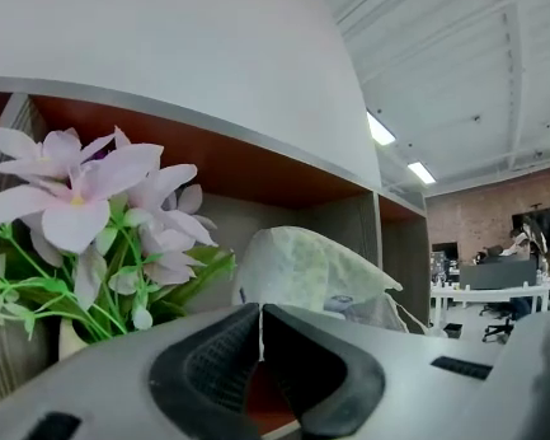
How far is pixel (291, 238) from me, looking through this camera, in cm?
12.6cm, roughly.
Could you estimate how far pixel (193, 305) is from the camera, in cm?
I'd say 19.8cm.
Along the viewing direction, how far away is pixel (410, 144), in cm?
Roughly 274.0cm.
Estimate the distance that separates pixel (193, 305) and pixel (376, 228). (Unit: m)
My estimate is 0.222m.
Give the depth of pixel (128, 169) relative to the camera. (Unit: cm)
It's about 6.2cm away.
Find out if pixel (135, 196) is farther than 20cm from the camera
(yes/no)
No.
